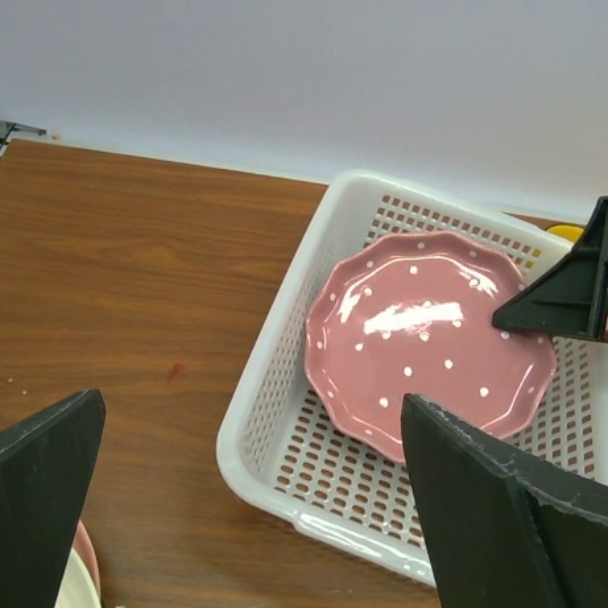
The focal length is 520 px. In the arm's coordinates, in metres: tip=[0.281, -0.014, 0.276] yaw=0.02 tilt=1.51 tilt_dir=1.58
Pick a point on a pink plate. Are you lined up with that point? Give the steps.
Pink plate: at (397, 323)
Where the gripper would land if lowered vertically: (207, 590)
Gap right in the image: about 0.143 m
Gap up in the image: about 0.194 m
Image right, in the arm's axes = (cos(yaw), sin(yaw)) = (cos(0.02), sin(0.02)) = (1.000, 0.020)
Image up, in the arm's axes = (-sin(yaw), cos(yaw)) = (-0.020, 1.000)
Move = gap right * image right + gap up * image up = 0.143 * (1.000, 0.020) + 0.194 * (-0.020, 1.000) = (0.139, 0.197) m
Goal = tip + move = (0.281, -0.014) + (0.139, 0.197) = (0.420, 0.183) m
Distance to move = sqrt(0.139^2 + 0.197^2) = 0.241 m
Lined up (within 0.02 m)? 0.241 >= 0.02, so no
